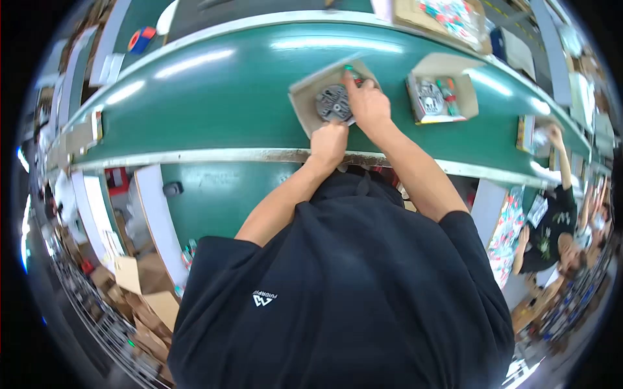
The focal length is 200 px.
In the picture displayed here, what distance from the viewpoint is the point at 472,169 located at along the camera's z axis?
531 millimetres

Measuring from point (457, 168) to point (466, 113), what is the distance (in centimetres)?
18.7

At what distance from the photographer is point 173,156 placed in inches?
22.33

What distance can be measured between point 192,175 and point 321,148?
49.5 cm

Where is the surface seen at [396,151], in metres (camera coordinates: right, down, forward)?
(0.131, -0.072, 0.331)

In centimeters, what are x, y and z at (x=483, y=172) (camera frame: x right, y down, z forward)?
(57.4, -7.1, 53.5)

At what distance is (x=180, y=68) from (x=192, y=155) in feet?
1.86

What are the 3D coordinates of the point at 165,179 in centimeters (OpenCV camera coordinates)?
(-62.1, -5.0, 60.7)

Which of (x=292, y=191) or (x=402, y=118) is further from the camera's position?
(x=402, y=118)

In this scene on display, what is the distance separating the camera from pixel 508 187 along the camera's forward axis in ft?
1.82

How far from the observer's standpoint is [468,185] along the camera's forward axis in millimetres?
1195

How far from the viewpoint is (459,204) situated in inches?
10.49

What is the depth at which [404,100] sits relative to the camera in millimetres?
497

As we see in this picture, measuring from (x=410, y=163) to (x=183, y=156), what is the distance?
69.3 centimetres

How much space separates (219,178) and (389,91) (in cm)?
59.6

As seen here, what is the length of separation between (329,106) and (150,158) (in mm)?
715

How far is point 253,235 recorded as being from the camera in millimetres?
315

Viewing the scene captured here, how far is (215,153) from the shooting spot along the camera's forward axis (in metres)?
0.57

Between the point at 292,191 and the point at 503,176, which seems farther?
the point at 503,176

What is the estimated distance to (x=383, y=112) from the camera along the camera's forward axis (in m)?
0.37
